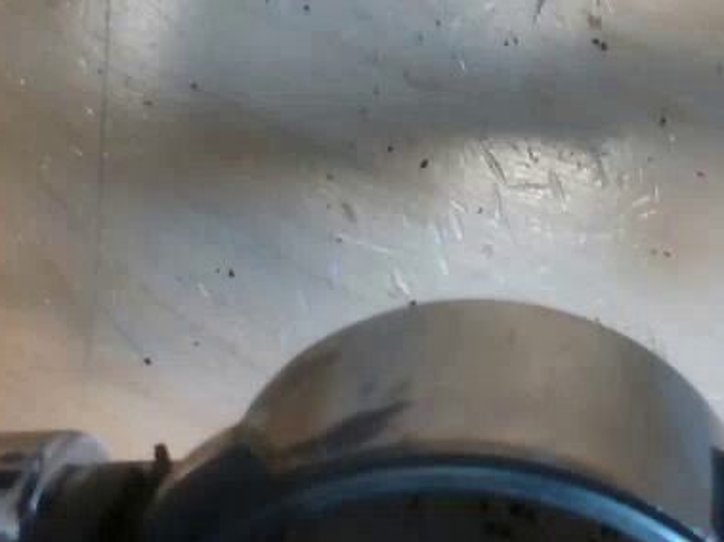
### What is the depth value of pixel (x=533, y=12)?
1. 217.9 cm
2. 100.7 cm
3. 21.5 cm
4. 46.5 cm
3. 21.5 cm

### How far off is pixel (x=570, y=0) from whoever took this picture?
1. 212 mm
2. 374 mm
1. 212 mm

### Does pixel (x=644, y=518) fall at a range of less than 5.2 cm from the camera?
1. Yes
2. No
2. No

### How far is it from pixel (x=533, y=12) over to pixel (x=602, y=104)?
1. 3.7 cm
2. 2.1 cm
2. 2.1 cm

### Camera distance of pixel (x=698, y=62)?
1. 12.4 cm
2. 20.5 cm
2. 20.5 cm

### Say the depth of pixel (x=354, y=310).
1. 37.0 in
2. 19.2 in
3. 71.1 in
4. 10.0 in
4. 10.0 in

